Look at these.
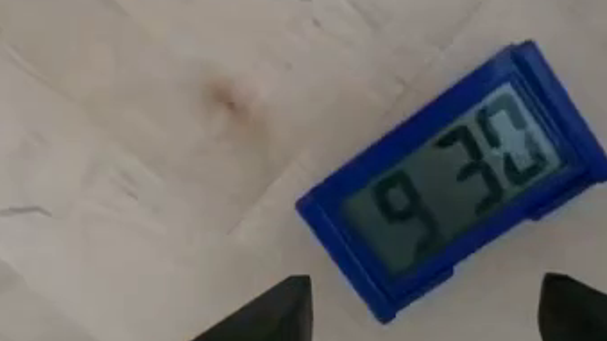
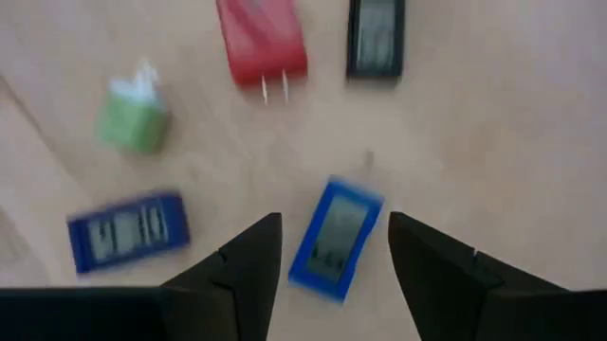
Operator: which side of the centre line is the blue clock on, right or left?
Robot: left
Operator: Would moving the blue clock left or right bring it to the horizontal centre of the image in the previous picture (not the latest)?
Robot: left
